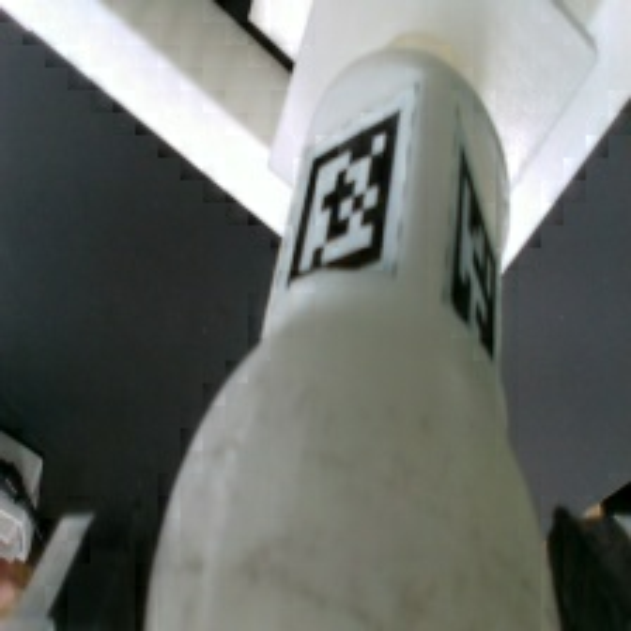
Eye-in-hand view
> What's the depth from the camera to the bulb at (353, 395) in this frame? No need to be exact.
6 centimeters
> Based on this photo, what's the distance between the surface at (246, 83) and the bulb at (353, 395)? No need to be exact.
12 centimeters
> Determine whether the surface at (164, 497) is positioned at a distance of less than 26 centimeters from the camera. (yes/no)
no
